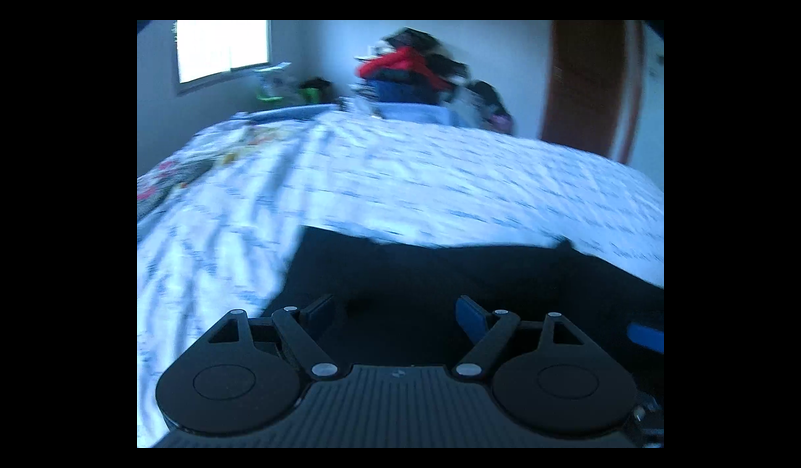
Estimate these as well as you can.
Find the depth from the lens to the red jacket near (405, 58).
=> 1.70 m.
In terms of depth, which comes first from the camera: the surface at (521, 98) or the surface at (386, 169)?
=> The surface at (386, 169).
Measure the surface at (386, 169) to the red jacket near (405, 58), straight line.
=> 1.96 m.
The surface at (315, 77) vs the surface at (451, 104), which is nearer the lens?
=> The surface at (451, 104).
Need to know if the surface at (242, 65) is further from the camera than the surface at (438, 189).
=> Yep.
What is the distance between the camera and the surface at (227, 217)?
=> 0.30 m.
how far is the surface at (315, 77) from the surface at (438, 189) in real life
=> 3.10 m.
